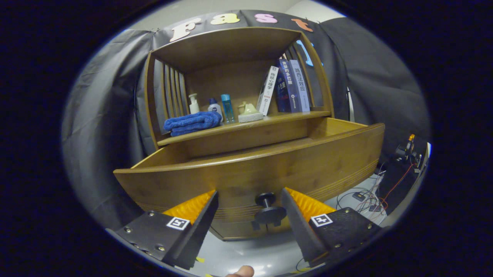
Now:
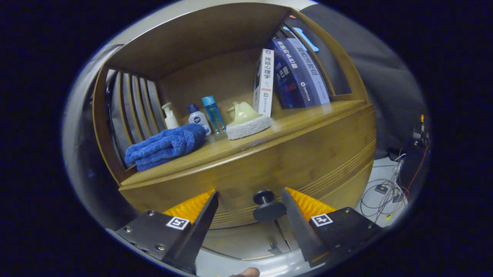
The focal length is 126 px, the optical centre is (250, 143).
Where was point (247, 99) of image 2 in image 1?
[253, 100]
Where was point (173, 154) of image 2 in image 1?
[203, 126]
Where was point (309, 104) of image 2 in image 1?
[294, 110]
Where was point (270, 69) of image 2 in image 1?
[273, 82]
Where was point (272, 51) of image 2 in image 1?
[277, 68]
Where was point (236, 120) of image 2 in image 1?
[245, 113]
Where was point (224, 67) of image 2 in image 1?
[241, 73]
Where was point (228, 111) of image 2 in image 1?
[238, 107]
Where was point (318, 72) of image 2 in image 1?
[305, 88]
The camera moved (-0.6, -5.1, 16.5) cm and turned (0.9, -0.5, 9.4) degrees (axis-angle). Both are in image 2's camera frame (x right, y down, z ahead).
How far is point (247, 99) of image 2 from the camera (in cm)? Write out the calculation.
Same point in image 1: (253, 100)
Lens distortion: too large to triangulate
Depth ≈ 47.3 cm
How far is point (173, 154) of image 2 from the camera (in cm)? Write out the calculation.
Same point in image 1: (203, 126)
Lens distortion: too large to triangulate
Depth ≈ 19.6 cm
